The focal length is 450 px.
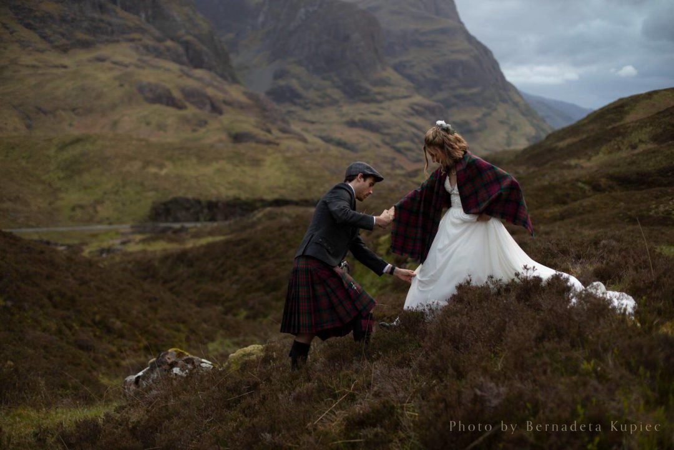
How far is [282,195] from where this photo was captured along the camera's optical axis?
65500 mm

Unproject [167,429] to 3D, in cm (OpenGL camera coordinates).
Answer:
(-195, -235, -513)

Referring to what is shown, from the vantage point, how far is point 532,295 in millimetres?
5078

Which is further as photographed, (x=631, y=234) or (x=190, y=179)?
(x=190, y=179)

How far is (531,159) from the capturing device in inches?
1287

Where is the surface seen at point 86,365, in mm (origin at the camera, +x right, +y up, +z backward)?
(-5851, -3272, -10422)

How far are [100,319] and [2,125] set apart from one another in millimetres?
70798

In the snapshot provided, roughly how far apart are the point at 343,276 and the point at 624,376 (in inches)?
123

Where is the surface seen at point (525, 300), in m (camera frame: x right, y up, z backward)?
(2.18, -0.87, -5.15)

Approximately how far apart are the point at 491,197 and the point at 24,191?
64.2 m

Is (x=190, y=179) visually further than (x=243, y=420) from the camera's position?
Yes

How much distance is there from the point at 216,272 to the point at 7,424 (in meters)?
18.4

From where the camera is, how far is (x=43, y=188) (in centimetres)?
5894

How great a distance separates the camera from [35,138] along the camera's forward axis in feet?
232

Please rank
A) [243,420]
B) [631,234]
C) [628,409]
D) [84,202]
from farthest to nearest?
[84,202]
[631,234]
[243,420]
[628,409]

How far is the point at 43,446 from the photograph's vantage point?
5629 mm

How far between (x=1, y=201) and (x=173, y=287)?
125 feet

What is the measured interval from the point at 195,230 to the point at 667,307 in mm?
42855

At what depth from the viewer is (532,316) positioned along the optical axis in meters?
4.42

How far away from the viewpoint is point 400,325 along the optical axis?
5.83 meters

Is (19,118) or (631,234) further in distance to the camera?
(19,118)

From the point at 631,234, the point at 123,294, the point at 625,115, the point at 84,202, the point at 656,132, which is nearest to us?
the point at 631,234

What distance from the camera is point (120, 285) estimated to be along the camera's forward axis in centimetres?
1642
